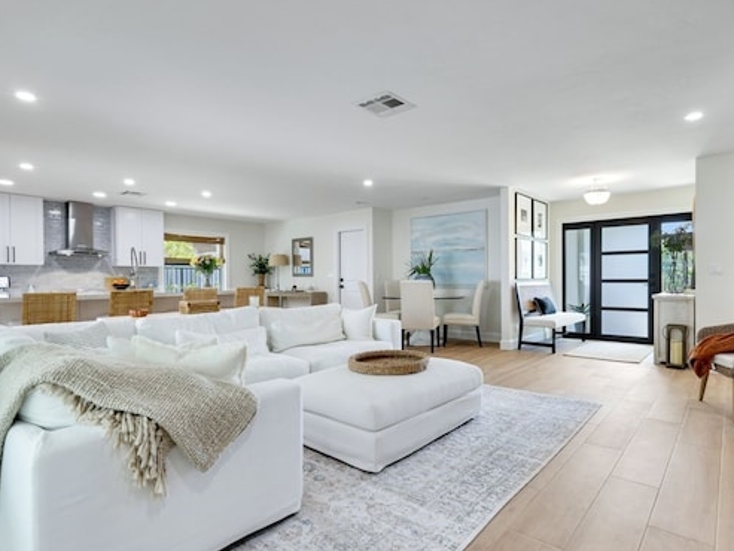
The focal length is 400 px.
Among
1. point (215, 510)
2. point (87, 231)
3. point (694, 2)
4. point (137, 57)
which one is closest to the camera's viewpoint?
point (215, 510)

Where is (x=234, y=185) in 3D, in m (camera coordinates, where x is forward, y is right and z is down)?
(5.77, -1.84, -1.26)

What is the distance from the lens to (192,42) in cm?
227

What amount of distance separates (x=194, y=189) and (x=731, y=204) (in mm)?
6610

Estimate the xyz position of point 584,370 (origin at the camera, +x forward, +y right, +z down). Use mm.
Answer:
(4437, 2500, 1086)

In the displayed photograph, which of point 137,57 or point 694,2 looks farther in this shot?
point 137,57

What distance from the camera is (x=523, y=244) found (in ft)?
20.1

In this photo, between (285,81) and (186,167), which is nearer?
(285,81)

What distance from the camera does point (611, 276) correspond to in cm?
632

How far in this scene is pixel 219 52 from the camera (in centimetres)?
236

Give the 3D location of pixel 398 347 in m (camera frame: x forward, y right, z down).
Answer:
(4.30, 0.35, 0.79)

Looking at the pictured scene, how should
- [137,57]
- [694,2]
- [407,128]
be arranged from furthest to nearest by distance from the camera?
[407,128] > [137,57] > [694,2]

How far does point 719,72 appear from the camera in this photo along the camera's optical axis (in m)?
2.46

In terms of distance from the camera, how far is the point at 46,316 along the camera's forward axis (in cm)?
451

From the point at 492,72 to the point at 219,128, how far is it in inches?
90.5

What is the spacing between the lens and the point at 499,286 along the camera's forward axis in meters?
6.43

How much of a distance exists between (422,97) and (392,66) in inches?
19.2

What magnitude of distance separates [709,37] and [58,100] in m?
4.14

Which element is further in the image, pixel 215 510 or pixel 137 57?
pixel 137 57

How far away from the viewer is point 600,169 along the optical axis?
4.72m

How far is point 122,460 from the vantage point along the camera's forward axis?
1.29m

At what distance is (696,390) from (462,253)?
12.9ft

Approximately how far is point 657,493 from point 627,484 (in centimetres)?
13
